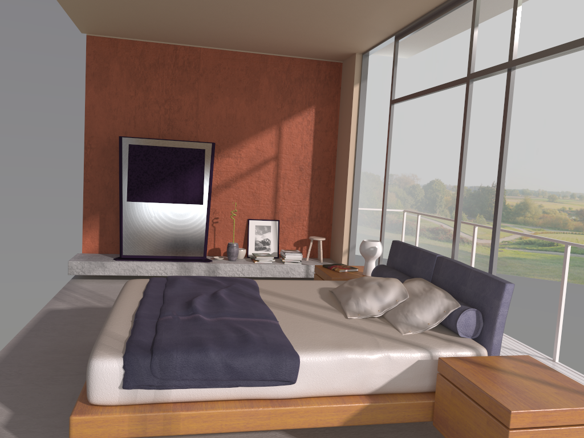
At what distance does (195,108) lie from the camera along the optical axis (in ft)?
22.8

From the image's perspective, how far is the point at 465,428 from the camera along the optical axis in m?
2.48

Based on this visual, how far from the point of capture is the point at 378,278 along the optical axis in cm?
382

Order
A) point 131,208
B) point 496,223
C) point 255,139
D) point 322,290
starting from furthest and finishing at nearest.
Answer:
point 255,139 → point 131,208 → point 322,290 → point 496,223

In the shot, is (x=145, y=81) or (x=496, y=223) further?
(x=145, y=81)

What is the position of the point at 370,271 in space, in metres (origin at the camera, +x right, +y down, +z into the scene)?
(0.76, 0.50, 4.87)

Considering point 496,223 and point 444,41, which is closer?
point 496,223

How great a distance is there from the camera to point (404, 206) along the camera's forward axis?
23.7 m

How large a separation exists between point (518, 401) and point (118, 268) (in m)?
5.24

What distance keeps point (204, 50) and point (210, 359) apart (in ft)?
17.5

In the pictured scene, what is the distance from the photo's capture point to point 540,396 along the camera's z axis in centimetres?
232

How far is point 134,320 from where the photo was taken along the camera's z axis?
119 inches

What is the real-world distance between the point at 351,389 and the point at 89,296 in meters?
3.91

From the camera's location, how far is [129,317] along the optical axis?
124 inches

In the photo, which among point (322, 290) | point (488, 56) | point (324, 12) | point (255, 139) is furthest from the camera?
point (488, 56)

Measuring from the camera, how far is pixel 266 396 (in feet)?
8.75

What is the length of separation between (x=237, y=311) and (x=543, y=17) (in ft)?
72.6

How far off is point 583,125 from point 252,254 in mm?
18389

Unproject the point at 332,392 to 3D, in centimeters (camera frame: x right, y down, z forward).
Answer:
(22, 94, 275)

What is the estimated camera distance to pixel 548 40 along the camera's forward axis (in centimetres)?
2058

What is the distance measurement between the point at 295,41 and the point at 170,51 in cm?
174

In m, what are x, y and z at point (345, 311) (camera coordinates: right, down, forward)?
(0.37, 0.64, 3.49)
